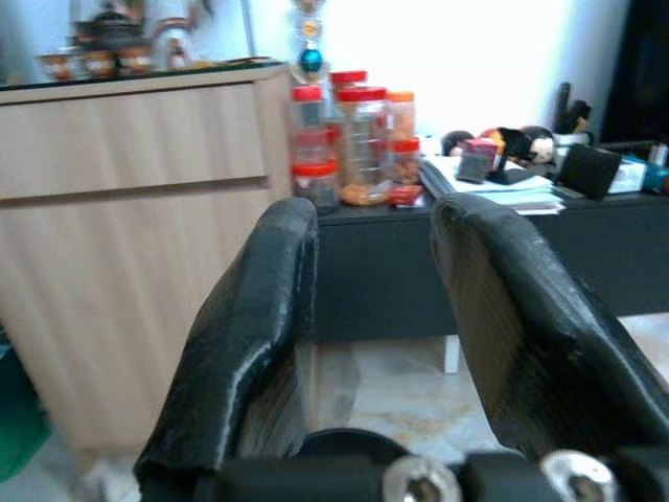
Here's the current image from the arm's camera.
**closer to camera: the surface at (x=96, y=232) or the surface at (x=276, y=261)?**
the surface at (x=276, y=261)

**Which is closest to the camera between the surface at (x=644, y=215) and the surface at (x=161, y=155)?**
the surface at (x=161, y=155)

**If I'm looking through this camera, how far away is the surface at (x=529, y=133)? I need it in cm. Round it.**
117 centimeters

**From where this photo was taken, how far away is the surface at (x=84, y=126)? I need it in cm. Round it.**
70 centimeters

